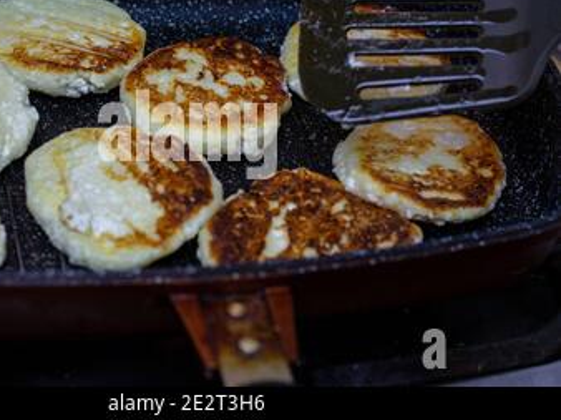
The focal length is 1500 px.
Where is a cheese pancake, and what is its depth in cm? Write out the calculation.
Position in the image: (299, 223)
Edge pixels: (203, 228), (415, 224)
Span in pixels = sqrt((415 - 203)^2 + (228 - 224)^2) = 212 px
Physical span: about 8.1 cm
Depth = focal length * physical span / span in pixels = 1500 * 8.1 / 212 = 57.3 cm
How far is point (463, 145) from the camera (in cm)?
61.5
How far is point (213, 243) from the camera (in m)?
0.560
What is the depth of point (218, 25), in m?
0.686
